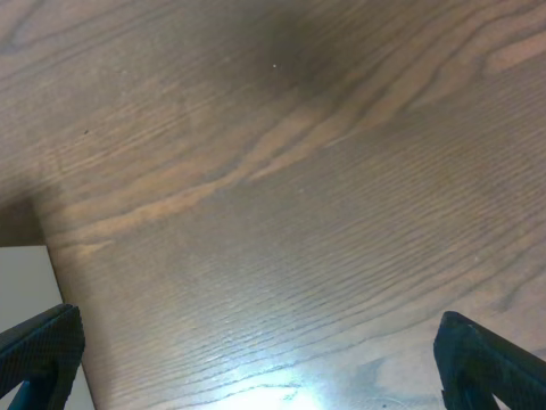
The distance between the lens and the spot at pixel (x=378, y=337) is 12.3 in.
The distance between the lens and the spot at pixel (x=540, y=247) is 12.0 in.
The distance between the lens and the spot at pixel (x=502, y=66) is 12.6 in.
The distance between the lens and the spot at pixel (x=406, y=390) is 12.0 in.
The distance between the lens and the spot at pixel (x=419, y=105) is 12.8 in.
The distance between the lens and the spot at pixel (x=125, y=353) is 13.1 in.
